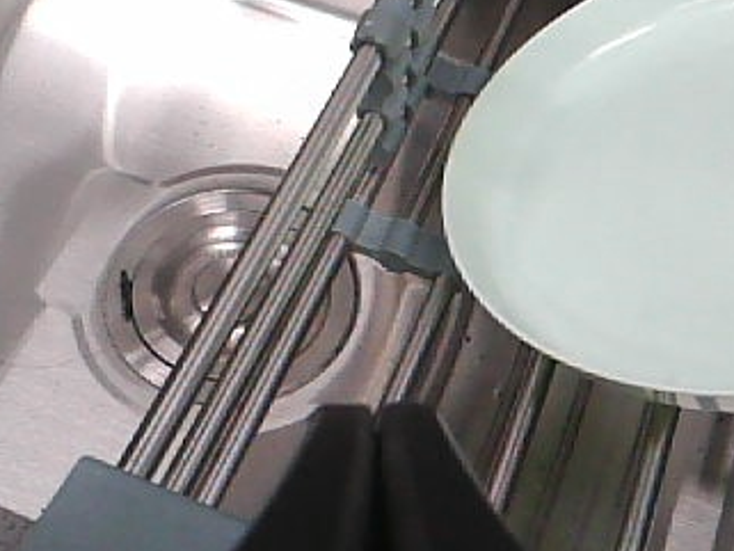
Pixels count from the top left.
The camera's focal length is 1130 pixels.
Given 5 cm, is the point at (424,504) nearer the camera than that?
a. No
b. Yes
a
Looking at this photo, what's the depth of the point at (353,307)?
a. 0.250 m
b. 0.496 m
b
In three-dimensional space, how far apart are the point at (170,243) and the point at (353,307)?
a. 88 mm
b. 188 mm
a
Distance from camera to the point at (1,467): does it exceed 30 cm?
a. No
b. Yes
b
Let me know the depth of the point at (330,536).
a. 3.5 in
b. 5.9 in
a
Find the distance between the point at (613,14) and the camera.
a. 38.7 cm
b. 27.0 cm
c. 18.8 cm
a
